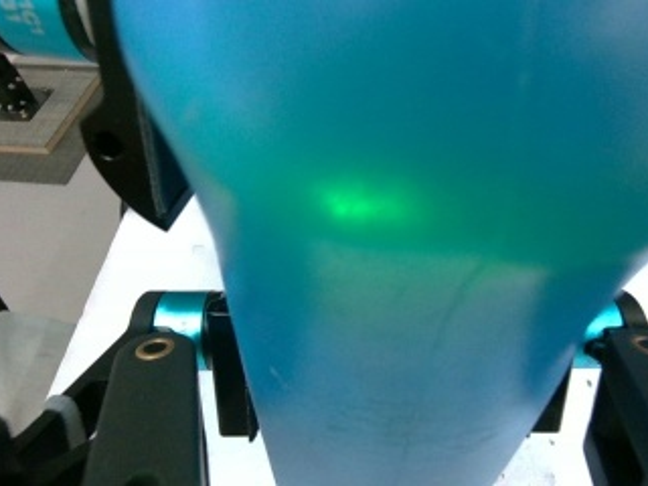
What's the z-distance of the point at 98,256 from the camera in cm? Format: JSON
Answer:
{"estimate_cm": 111}
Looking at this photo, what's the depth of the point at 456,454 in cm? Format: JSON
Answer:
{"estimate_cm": 8}
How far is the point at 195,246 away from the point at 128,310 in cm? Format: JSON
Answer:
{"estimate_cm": 6}
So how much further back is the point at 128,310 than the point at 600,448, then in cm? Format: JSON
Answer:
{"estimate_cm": 20}
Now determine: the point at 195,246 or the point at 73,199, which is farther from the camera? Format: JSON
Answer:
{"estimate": "point at 73,199"}
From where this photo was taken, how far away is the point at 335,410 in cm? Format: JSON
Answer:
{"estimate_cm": 7}
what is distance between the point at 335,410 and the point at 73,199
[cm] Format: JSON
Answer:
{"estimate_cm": 138}
